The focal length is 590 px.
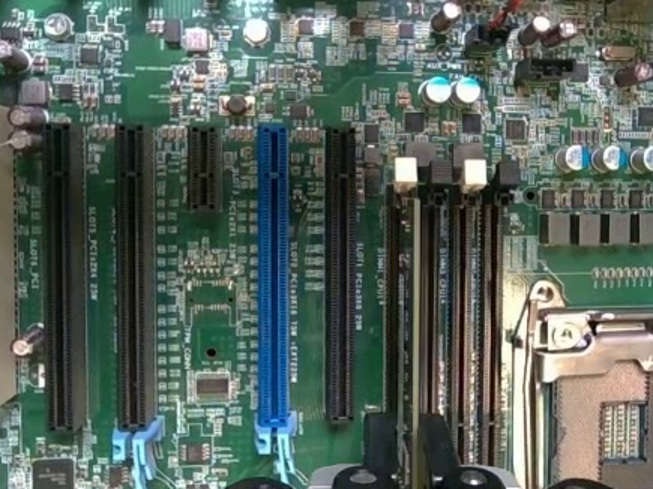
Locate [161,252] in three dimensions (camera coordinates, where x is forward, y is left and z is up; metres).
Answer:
(0.185, 0.051, -0.002)

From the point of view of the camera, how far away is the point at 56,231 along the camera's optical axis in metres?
0.176

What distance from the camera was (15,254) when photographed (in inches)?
7.12

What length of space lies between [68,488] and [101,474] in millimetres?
10

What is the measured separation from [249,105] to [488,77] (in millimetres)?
77

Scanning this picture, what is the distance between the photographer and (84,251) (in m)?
0.182

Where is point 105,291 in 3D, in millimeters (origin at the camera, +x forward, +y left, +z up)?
(183, 66, -14)

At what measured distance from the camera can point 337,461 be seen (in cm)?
19.3

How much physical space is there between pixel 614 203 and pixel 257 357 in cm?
12.8

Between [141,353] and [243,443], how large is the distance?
0.143 ft

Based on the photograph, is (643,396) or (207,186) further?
(643,396)

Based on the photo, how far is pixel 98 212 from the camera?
0.598 ft

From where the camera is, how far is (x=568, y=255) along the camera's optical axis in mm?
192

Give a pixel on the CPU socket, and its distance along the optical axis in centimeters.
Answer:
[628,405], 19.5 centimeters

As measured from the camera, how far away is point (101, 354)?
184mm

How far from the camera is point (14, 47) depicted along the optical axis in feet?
0.557

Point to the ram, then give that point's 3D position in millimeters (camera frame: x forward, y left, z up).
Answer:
(418,294), at (182, -28, -15)
